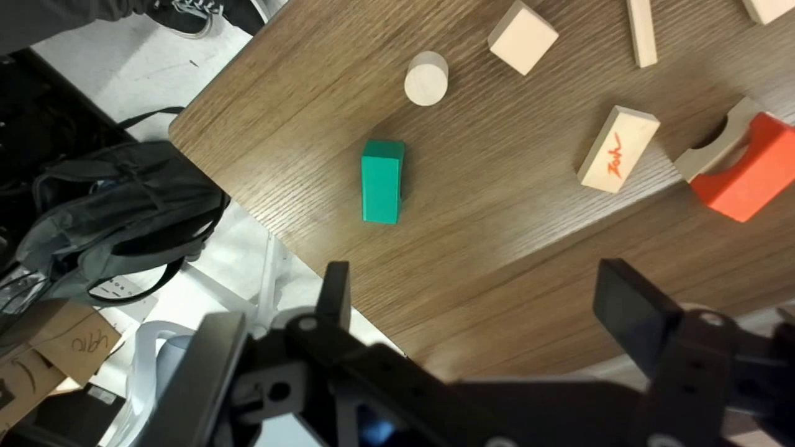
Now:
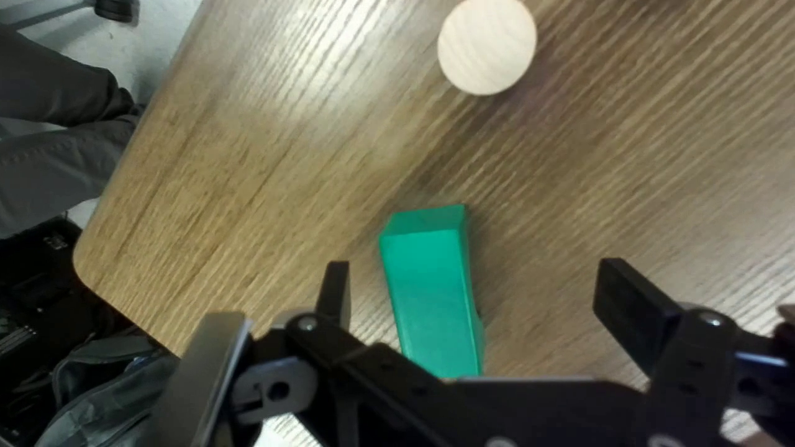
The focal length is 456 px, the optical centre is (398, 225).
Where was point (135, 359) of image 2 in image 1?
[103, 181]
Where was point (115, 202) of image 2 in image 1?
[205, 103]
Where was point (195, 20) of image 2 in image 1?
[276, 19]
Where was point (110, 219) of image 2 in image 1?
[200, 112]
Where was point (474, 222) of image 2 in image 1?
[407, 151]
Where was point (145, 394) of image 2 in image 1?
[114, 211]
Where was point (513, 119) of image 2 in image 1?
[434, 107]
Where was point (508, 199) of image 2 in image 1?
[425, 144]
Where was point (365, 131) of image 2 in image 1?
[360, 97]
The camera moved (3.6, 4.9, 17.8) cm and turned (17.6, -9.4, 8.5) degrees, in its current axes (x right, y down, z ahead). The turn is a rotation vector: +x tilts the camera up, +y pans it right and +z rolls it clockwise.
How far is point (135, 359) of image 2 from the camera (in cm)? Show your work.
Same point in image 1: (103, 181)
Lens distortion: small
Corrected for the turn = (103, 181) rotated by (-17.6, 9.4, -8.5) degrees = (200, 357)
Parallax in x = 200 - 135 = 65 px
Pixels from centre = 200 - 398 = -198 px
Depth = (focal length × move right - pixels from centre × move ahead) / parallax = (456 × 3.6 - (-198) × 17.8) / 65 = (1641.6 - (-3524.4)) / 65 = 5166 / 65 = 79.5 cm
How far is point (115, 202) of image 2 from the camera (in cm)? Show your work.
Same point in image 1: (205, 103)
Lens distortion: small
Corrected for the turn = (205, 103) rotated by (-17.6, 9.4, -8.5) degrees = (287, 270)
Parallax in x = 287 - 115 = 172 px
Pixels from centre = 287 - 398 = -111 px
Depth = (focal length × move right - pixels from centre × move ahead) / parallax = (456 × 3.6 - (-111) × 17.8) / 172 = (1641.6 - (-1975.8)) / 172 = 3617.4 / 172 = 21.0 cm
